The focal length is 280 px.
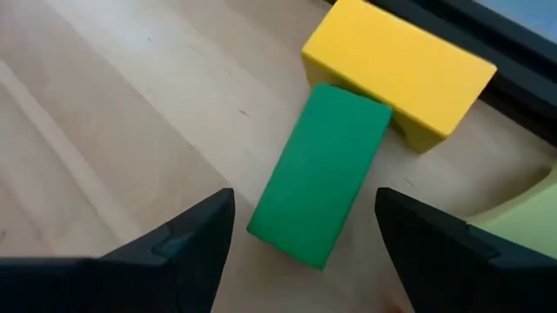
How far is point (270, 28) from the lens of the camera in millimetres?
145

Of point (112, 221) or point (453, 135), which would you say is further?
point (112, 221)

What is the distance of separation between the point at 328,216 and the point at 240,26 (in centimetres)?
11.1

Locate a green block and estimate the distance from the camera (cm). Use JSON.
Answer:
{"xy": [322, 174], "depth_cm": 9.7}

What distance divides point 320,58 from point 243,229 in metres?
0.082

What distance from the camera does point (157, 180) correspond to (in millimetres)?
145

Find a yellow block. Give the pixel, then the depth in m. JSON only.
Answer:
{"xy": [400, 70], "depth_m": 0.098}

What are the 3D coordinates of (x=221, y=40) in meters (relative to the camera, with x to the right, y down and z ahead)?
(-0.030, -0.061, 0.150)

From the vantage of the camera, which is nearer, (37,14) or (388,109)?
(388,109)

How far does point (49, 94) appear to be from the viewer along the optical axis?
0.564ft

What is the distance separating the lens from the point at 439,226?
2.79 inches

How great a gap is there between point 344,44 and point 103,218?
0.479ft

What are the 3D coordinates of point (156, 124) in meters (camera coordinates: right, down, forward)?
(-0.065, -0.016, 0.151)

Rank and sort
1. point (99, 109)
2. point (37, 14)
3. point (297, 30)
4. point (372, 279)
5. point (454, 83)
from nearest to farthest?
point (454, 83) → point (372, 279) → point (297, 30) → point (99, 109) → point (37, 14)

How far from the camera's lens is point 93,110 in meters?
0.162

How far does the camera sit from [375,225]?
0.118 meters

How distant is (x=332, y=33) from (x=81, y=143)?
5.87 inches

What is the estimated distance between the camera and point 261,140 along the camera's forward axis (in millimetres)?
136

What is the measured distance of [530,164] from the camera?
0.109 metres
